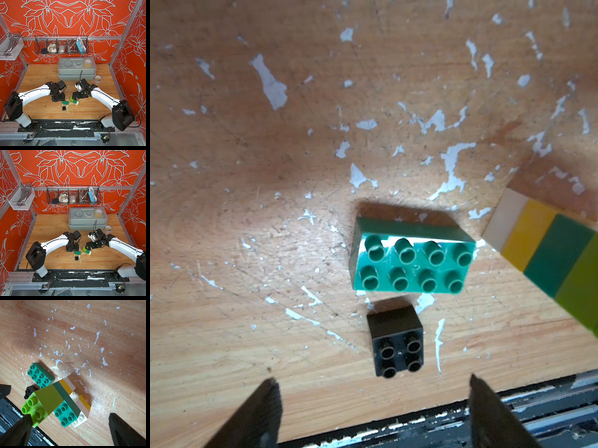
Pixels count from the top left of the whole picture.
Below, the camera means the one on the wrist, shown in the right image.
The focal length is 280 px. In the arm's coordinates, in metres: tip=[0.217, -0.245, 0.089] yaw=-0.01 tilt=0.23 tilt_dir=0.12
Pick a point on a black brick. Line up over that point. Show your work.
Black brick: at (396, 347)
Where the gripper would land: (341, 272)
Offset right in the image ≈ 0.028 m
Offset up in the image ≈ -0.044 m
Image right, in the arm's axes = (cos(yaw), sin(yaw)) = (cos(-0.01), sin(-0.01)) = (1.000, -0.010)
Image up, in the arm's axes = (-sin(yaw), cos(yaw)) = (0.010, 1.000)
Move = offset right × image right + offset up × image up = 0.028 × (1.000, -0.010) + (-0.044) × (0.010, 1.000) = (0.028, -0.044) m
Target = tip + move = (0.217, -0.245) + (0.028, -0.044) = (0.245, -0.289) m
Length of the move = √(0.028² + (-0.044)²) = 0.052 m
Lined up already (within 0.02 m)? 0.052 ≥ 0.02, so no
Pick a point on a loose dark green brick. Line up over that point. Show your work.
Loose dark green brick: at (412, 264)
Where the gripper would land: (341, 272)
Offset right in the image ≈ 0.035 m
Offset up in the image ≈ 0.011 m
Image right, in the arm's axes = (cos(yaw), sin(yaw)) = (cos(-0.01), sin(-0.01)) = (1.000, -0.010)
Image up, in the arm's axes = (-sin(yaw), cos(yaw)) = (0.010, 1.000)
Move = offset right × image right + offset up × image up = 0.035 × (1.000, -0.010) + 0.011 × (0.010, 1.000) = (0.035, 0.011) m
Target = tip + move = (0.217, -0.245) + (0.035, 0.011) = (0.252, -0.234) m
Length of the move = √(0.035² + 0.011²) = 0.037 m
Lined up already (within 0.02 m)? 0.037 ≥ 0.02, so no
